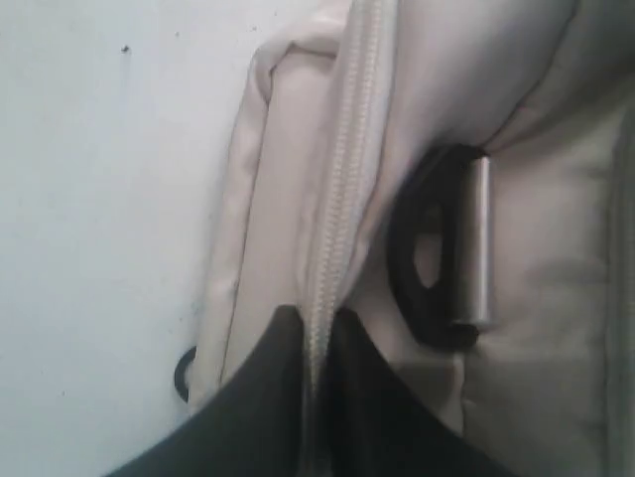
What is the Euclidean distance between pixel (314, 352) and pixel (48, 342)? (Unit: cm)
My estimate is 18.1 centimeters.
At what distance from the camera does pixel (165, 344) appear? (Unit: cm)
Roughly 24.3 centimeters from the viewpoint.
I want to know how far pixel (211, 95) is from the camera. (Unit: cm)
About 23.3 centimeters.
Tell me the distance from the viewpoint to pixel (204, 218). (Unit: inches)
Its depth is about 9.5 inches.
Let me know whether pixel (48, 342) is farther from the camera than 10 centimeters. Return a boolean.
true
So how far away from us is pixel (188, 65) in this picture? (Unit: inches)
It's 9.0 inches away.
